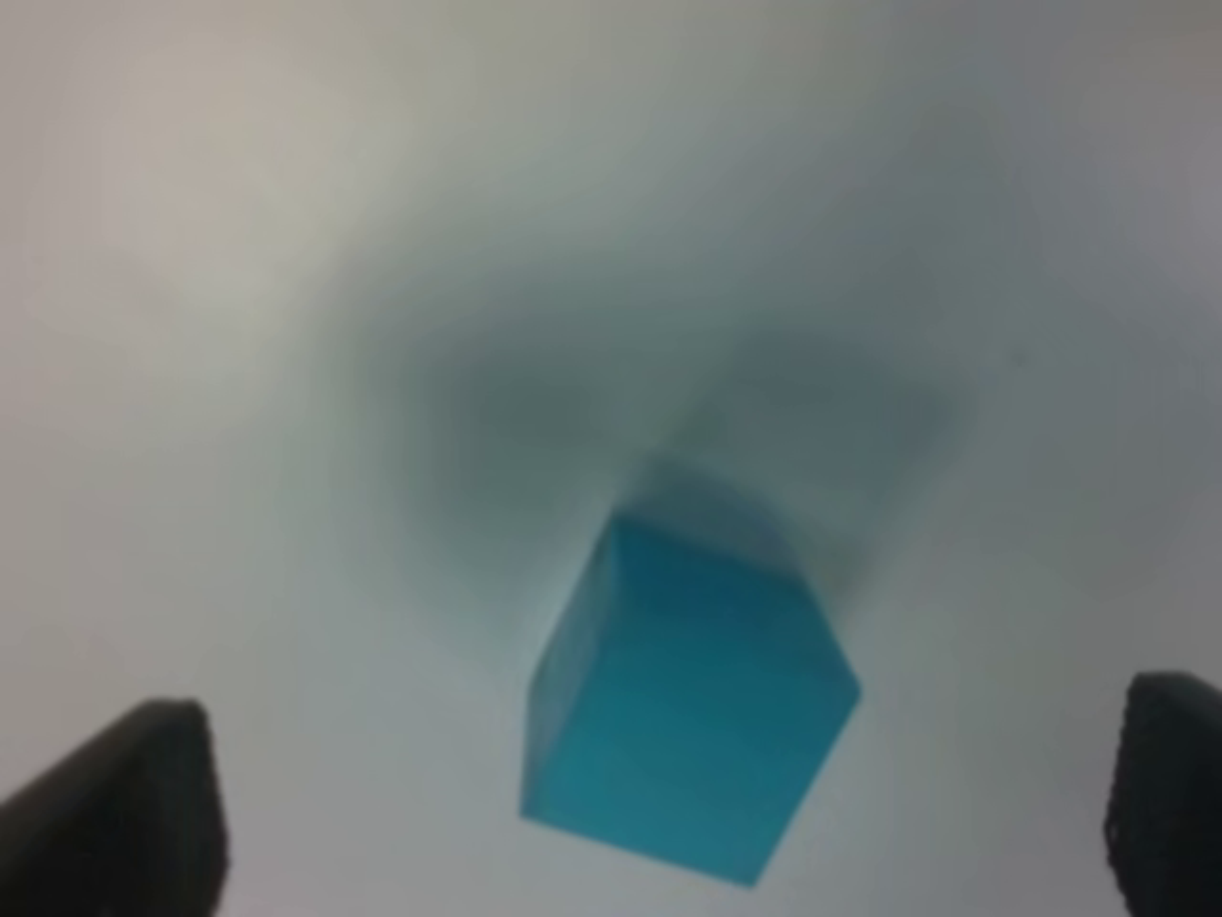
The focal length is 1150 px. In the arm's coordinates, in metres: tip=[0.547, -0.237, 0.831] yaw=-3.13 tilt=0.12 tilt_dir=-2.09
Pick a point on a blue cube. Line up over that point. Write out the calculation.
Blue cube: pixel (694, 698)
Where the gripper would land: (619, 588)
Error right in the image ≈ 0.010 m
Error up in the image ≈ -0.014 m
Image right, in the arm's axes = (cos(yaw), sin(yaw)) = (cos(-3.13), sin(-3.13)) = (-1.000, -0.012)
Image up, in the arm's axes = (-sin(yaw), cos(yaw)) = (0.012, -1.000)
Move = error right * image right + error up * image up = 0.010 * (-1.000, -0.012) + (-0.014) * (0.012, -1.000) = (-0.010, 0.014) m
Target = tip + move = (0.547, -0.237) + (-0.010, 0.014) = (0.537, -0.223) m
Length of the move = sqrt((-0.010)^2 + 0.014^2) = 0.017 m
Already lined up (within 0.02 m)? 0.017 < 0.02, so yes
